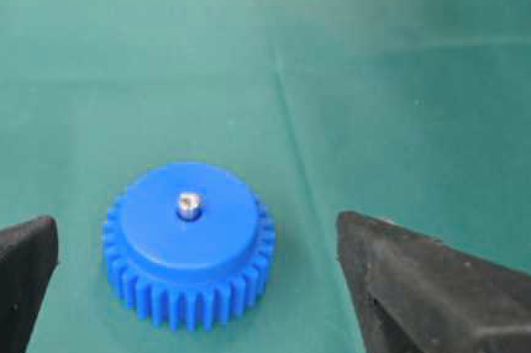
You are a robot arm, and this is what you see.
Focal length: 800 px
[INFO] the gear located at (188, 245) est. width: 8.7 cm
